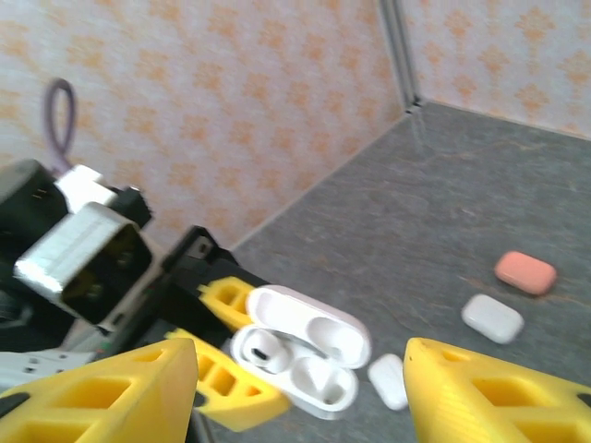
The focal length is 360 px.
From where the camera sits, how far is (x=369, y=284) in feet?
1.770

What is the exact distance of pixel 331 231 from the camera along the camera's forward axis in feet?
2.142

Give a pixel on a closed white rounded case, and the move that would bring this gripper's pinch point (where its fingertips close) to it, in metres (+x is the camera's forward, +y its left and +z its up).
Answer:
[492,317], offset (0.322, -0.224, -0.079)

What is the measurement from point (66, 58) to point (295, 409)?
0.597 meters

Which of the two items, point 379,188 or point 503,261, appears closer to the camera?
point 503,261

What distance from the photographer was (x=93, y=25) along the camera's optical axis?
53.3 cm

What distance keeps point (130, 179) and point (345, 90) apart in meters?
0.483

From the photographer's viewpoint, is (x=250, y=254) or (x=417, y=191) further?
(x=250, y=254)

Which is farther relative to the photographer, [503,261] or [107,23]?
[107,23]

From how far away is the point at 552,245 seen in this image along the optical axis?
1.528ft

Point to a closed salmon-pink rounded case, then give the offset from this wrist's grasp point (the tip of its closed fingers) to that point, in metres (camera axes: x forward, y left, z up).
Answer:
[525,272], offset (0.342, -0.276, -0.031)

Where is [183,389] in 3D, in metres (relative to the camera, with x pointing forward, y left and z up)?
(0.084, 0.027, -0.040)

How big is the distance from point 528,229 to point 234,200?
1.776 ft

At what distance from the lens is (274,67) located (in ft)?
2.287

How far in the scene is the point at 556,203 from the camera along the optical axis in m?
0.507

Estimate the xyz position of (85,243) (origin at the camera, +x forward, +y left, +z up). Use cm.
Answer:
(14.3, 8.5, -1.0)

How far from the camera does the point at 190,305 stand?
209 mm

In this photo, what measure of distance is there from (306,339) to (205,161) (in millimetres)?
603

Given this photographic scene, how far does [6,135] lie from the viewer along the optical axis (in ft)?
1.765
